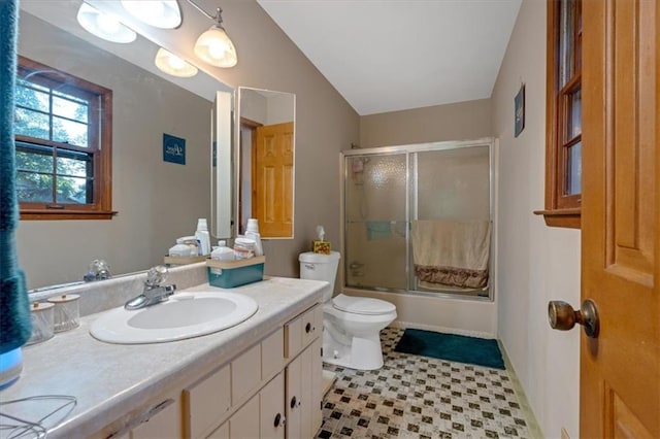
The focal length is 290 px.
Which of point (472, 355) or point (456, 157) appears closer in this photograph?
point (472, 355)

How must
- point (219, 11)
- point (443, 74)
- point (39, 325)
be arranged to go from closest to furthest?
point (39, 325)
point (219, 11)
point (443, 74)

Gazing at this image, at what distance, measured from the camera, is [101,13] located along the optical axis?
1017 mm

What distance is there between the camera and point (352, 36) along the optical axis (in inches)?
81.7

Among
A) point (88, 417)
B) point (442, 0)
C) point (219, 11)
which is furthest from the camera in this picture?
point (442, 0)

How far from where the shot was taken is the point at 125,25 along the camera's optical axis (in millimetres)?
1085

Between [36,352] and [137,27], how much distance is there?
1.15 metres

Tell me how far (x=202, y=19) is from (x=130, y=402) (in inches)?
62.2

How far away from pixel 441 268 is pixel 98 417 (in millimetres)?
2750

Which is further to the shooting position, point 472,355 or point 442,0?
point 472,355

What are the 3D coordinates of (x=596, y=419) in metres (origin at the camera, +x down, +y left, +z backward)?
(0.35, -0.47, -0.52)

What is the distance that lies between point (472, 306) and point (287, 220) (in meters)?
1.89

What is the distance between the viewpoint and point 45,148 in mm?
866

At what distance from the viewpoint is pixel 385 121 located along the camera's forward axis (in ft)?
11.6

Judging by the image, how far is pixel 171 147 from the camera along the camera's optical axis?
4.11ft

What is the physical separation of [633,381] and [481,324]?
8.26ft

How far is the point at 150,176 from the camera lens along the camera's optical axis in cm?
116

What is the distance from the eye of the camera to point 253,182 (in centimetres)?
176

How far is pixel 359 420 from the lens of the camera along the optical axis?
5.13 feet

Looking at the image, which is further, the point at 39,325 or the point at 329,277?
the point at 329,277

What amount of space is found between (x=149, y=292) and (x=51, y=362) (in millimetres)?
389

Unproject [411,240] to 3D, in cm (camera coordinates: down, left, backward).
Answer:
(21, -82, -296)

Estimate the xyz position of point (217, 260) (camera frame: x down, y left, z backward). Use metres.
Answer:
(0.18, 0.49, -1.28)
